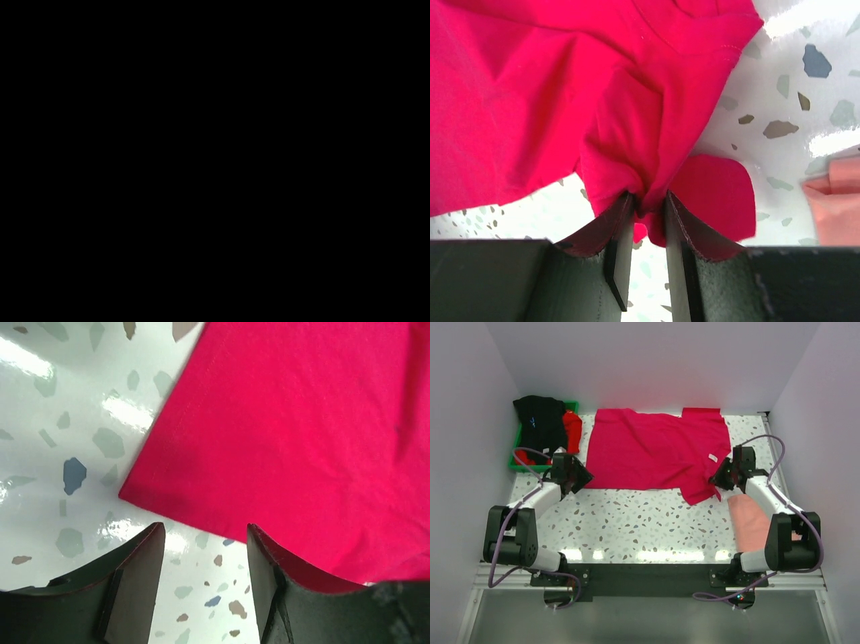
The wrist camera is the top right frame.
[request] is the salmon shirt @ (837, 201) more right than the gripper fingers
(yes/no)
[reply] Yes.
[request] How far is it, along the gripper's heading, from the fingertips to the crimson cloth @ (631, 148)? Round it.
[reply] Approximately 3 cm.
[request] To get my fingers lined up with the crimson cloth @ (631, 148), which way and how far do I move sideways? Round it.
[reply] For the crimson cloth @ (631, 148): 1 cm to the left.
